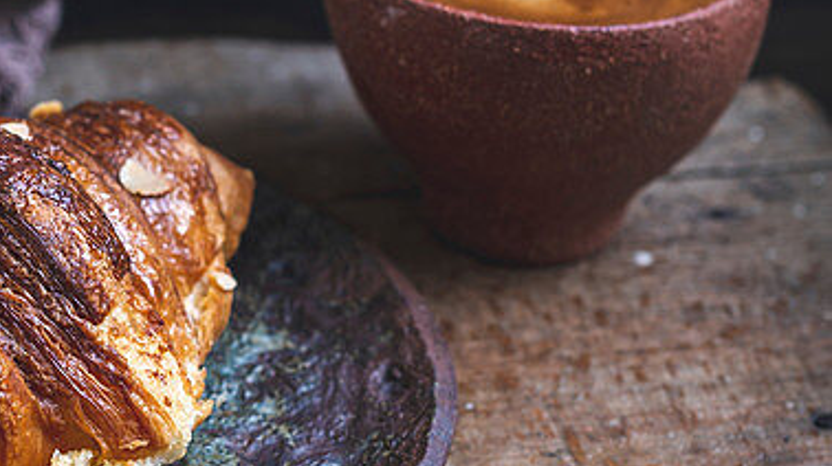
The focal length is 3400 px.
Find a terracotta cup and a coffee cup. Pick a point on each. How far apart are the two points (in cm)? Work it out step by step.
Terracotta cup: at (535, 86), depth ≈ 71.1 cm
Coffee cup: at (540, 23), depth ≈ 71.4 cm
Offset across the image ≈ 1.3 cm
Depth offset = 71.4 - 71.1 = 0.3 cm
Straight-line distance = √(offset across the image² + depth offset²) = √(1.3² + 0.3²) = 1.3 cm
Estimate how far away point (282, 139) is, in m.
0.81
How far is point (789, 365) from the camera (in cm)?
73.0
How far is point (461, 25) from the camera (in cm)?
71.2
